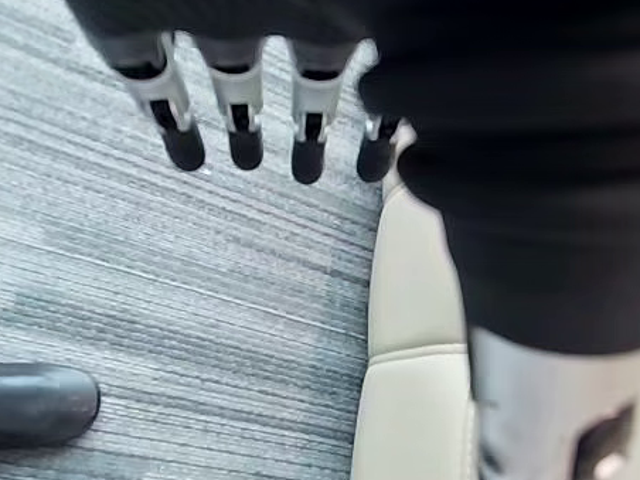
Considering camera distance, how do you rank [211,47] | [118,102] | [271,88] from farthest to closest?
1. [271,88]
2. [118,102]
3. [211,47]

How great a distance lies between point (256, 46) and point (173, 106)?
34mm

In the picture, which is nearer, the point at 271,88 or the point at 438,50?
the point at 438,50

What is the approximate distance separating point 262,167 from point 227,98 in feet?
1.12

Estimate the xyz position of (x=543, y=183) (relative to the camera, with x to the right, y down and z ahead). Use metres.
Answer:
(0.028, -0.007, 0.056)

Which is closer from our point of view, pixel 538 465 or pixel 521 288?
pixel 521 288

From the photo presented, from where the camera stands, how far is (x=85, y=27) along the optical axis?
82 millimetres

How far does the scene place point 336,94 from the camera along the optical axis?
155mm

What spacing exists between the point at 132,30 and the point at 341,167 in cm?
47.3

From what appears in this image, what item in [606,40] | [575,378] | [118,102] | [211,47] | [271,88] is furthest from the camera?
[271,88]

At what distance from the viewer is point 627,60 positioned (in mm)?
47

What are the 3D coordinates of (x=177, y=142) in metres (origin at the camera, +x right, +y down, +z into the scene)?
(-0.052, -0.035, 0.156)

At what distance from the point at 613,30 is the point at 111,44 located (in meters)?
0.09

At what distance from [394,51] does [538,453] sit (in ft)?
0.24

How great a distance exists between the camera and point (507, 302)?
6.3cm

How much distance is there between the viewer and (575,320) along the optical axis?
6.0 cm

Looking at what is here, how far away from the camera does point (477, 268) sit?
64mm

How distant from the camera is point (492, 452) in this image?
8.6 cm

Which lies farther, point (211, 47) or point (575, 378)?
point (211, 47)

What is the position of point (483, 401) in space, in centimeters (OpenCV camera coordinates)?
(3.0, 3.0, 8.0)

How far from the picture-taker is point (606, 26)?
0.05 meters

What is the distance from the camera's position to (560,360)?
64mm
